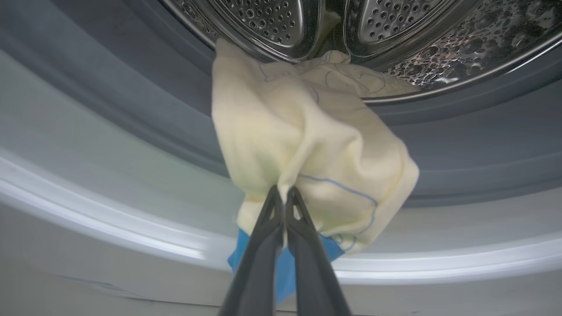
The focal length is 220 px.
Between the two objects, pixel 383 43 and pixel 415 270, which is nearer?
pixel 415 270

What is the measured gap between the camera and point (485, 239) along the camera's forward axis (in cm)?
12.1

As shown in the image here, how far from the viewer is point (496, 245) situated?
120 millimetres

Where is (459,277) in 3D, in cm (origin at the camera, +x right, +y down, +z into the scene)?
(11.2, 7.9, 12.9)

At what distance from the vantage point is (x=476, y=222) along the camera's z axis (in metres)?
0.118

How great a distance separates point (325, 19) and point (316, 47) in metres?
0.048

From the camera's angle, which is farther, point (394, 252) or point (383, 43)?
point (383, 43)

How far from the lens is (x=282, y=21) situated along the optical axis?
1.252 ft

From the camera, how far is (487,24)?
0.261m

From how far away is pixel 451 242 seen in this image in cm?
12.8

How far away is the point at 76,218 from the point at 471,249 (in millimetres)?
227

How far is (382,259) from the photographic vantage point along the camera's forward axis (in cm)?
14.3

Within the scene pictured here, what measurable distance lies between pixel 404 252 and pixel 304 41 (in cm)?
37.7

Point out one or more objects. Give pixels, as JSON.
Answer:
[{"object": "cream garment", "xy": [307, 145]}, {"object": "grey rubber ring", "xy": [109, 78]}, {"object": "shiny steel drum", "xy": [272, 22]}]

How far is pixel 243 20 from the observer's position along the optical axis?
15.18 inches

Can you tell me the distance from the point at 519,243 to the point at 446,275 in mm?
44

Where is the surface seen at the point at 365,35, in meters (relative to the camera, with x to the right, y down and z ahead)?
(0.149, -0.206, 0.377)
